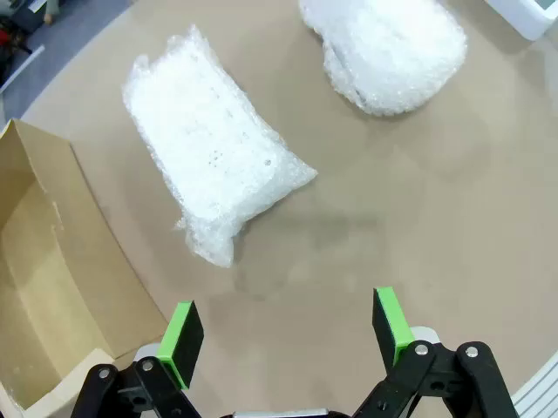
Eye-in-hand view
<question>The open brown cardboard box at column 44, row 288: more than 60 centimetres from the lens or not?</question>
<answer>No.</answer>
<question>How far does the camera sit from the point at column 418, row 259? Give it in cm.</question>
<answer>Roughly 23.3 centimetres.</answer>
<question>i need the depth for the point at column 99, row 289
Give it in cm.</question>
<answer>Maybe 20.7 centimetres.</answer>
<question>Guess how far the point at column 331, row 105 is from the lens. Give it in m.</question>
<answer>I'd estimate 0.255 metres.</answer>
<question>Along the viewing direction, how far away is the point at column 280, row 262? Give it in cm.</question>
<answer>It's about 24.9 centimetres away.</answer>
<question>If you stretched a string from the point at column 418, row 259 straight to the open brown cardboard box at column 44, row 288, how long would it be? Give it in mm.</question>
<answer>Estimated: 386 millimetres.</answer>
